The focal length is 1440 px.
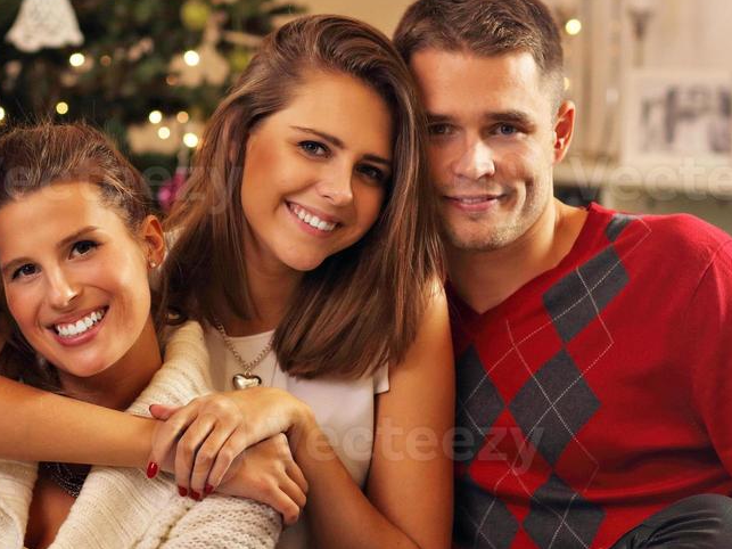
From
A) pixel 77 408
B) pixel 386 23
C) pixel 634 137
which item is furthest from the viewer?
pixel 386 23

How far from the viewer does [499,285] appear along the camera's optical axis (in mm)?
1754

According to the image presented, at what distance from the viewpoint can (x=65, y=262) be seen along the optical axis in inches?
60.8

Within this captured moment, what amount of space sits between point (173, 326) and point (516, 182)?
44 cm

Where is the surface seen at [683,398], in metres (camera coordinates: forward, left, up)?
(1.66, -0.36, -0.14)

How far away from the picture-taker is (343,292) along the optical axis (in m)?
1.69

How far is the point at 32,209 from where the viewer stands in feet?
5.05

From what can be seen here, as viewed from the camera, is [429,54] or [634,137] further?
[634,137]

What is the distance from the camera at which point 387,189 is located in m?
1.68

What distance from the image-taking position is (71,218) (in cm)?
155

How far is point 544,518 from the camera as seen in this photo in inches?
65.9

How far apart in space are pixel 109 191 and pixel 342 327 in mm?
306

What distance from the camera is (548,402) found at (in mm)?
1671

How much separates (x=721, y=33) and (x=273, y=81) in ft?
8.51

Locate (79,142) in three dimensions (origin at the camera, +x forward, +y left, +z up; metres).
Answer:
(1.61, 0.32, 0.15)

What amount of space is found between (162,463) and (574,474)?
488 millimetres

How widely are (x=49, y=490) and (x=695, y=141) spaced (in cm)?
246

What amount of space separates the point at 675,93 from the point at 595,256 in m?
2.09

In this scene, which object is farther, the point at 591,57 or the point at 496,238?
the point at 591,57

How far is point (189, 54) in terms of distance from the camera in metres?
3.12

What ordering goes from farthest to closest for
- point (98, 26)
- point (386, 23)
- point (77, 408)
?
1. point (386, 23)
2. point (98, 26)
3. point (77, 408)

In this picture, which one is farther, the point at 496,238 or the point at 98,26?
the point at 98,26

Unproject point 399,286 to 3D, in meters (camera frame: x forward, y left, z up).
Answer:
(1.64, -0.04, -0.01)
